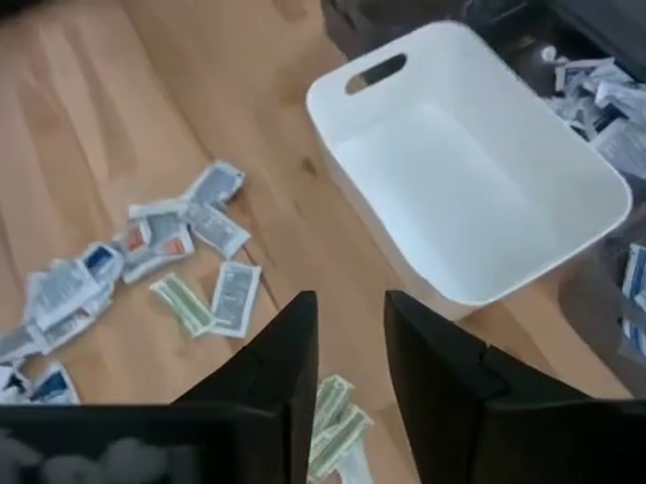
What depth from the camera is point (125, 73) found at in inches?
17.94

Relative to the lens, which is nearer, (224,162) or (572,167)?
(572,167)

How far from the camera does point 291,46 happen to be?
0.45m

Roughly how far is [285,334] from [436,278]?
26.8 cm

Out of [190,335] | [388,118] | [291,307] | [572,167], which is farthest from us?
[388,118]

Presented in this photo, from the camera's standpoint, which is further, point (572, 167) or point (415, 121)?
point (415, 121)

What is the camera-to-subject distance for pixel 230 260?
356mm

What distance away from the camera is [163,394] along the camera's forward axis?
0.32 m

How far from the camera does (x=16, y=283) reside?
365 millimetres

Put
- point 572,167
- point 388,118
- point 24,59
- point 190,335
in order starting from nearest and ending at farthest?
point 572,167 < point 190,335 < point 388,118 < point 24,59

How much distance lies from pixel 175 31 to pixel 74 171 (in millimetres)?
190

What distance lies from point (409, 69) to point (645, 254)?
22.1 centimetres

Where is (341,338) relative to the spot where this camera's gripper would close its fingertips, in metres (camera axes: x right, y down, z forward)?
(0.003, 0.051, 0.213)

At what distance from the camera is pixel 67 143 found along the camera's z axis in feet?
1.39

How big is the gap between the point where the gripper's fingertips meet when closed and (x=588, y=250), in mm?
203

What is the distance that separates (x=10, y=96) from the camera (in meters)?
0.46

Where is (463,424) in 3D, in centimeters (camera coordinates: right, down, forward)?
(2.1, 2.7, 6.5)

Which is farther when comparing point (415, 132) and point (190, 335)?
point (415, 132)

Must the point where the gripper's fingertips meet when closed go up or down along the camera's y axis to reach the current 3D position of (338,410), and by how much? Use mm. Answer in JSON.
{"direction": "down", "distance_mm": 97}

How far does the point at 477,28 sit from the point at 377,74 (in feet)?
0.33

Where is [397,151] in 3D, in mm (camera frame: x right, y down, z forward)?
(64, -78, 382)

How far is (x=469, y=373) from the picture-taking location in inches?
2.62

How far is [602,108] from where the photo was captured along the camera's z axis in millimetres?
348

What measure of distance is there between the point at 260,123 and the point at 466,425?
383 mm

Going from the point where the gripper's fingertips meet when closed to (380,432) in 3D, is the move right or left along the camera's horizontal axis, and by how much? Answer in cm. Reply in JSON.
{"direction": "right", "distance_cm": 2.8}

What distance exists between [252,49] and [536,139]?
0.965 feet

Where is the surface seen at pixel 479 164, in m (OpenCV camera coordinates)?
(0.131, -0.065, 0.369)
